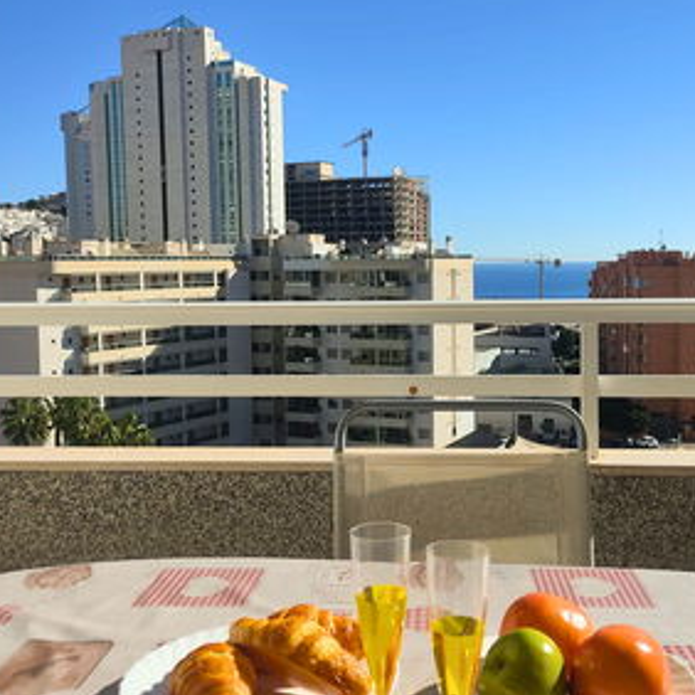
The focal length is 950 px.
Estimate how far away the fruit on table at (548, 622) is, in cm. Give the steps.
Opposite edges: (509, 604), (586, 639)
Real size ≈ 6.8 cm
Size in pixels = √((586 − 509)² + (639 − 604)²) = 85 px
Depth = focal length × real size ÷ size in pixels = 950 × 6.8 ÷ 85 = 76.0 cm
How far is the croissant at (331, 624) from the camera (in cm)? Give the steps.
Opposite edges: (270, 614), (364, 655)
Real size ≈ 8.5 cm
Size in pixels = √((364 − 270)² + (655 − 614)²) = 103 px
Depth = focal length × real size ÷ size in pixels = 950 × 8.5 ÷ 103 = 78.4 cm
